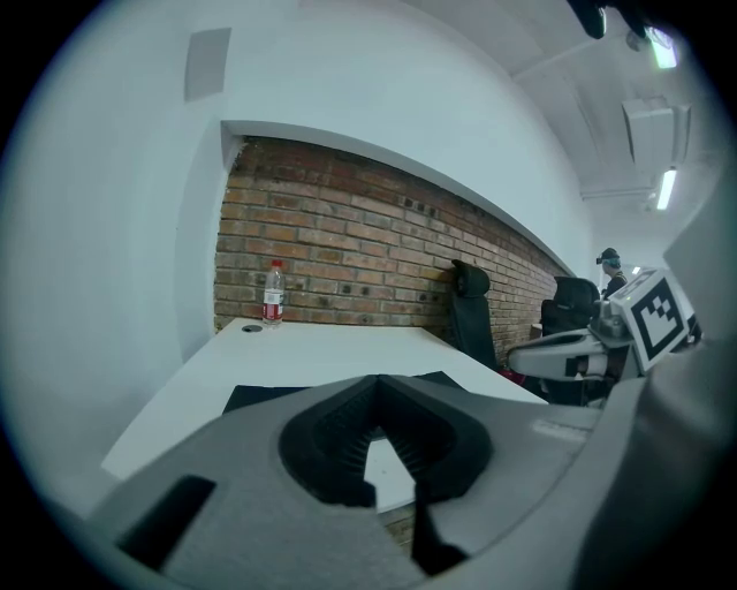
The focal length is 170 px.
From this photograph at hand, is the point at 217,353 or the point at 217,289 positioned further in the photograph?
the point at 217,289

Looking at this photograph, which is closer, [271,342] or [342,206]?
[271,342]

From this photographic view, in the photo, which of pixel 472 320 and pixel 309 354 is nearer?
pixel 309 354

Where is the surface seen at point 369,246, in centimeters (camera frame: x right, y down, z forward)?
(-1.3, -18.8, 68.3)

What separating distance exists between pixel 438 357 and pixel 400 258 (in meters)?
0.43

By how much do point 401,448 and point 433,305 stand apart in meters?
0.81

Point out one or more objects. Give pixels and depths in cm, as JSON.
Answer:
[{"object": "dark slab", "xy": [259, 395], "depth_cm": 22.8}]

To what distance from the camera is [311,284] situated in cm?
63.0

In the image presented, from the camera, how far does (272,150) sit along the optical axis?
49.3 centimetres

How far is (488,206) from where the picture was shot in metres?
0.76

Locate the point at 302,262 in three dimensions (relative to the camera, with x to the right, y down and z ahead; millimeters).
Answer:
(-256, -113, 606)

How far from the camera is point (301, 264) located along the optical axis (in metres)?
0.61

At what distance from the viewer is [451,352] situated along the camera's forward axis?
0.57 metres

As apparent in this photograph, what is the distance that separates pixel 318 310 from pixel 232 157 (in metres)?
0.68

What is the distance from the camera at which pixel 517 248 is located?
41.80 inches

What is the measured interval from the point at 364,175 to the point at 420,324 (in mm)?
712

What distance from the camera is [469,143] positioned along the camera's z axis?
0.59 m

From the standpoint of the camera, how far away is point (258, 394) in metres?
0.23
